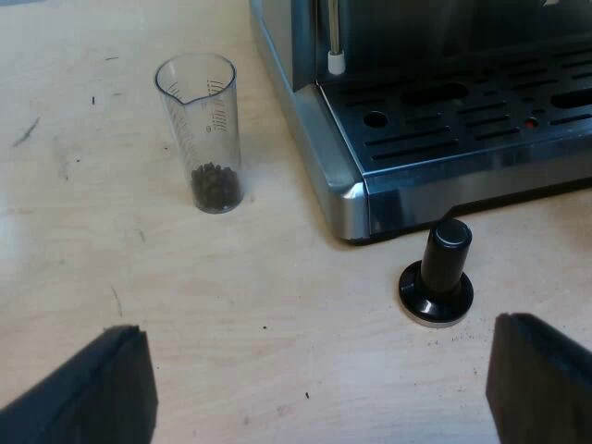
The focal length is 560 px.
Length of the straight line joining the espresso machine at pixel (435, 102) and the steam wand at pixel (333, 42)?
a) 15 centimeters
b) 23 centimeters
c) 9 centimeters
c)

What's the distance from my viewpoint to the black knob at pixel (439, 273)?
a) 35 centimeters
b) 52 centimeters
a)

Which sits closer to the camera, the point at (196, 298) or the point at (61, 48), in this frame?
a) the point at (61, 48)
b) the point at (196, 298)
b)

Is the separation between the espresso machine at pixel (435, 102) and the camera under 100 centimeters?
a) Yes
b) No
a)

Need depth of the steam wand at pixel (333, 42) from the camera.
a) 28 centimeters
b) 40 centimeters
b)

